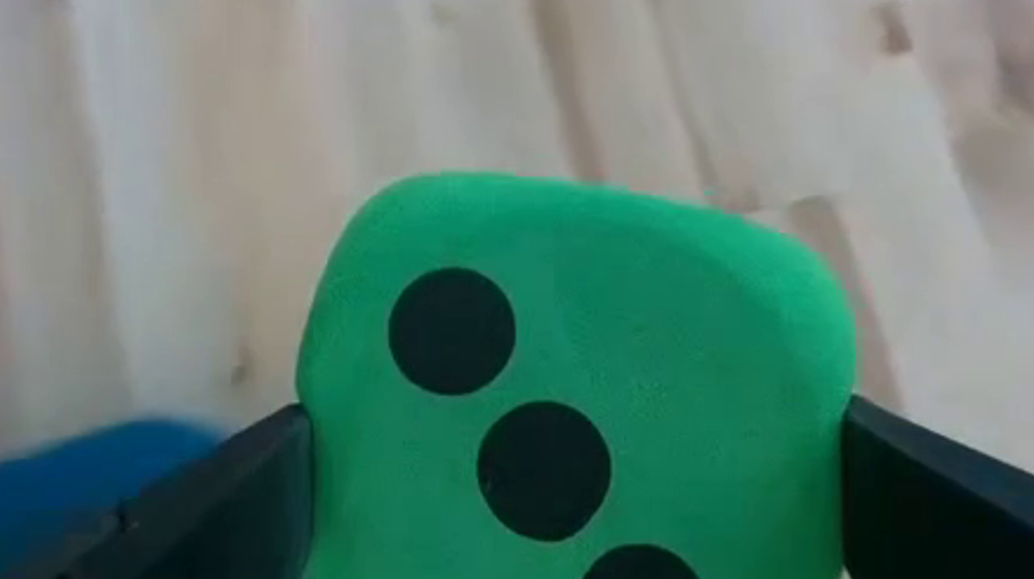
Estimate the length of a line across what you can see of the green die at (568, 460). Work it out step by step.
Physical size ~ 6.6 cm
Edge pixels: (319, 453), (837, 468)
Size in pixels = sqrt((837 - 319)**2 + (468 - 453)**2) = 518 px
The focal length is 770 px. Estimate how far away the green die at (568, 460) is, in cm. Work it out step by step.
Distance from the camera = focal length * physical size / size in pixels = 770 * 6.6 / 518 = 9.8 cm
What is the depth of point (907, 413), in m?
0.26
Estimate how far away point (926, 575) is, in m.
0.08
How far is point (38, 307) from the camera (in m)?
0.29
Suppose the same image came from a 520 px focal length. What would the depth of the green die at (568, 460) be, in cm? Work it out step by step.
Distance from the camera = focal length * physical size / size in pixels = 520 * 6.6 / 518 = 6.6 cm
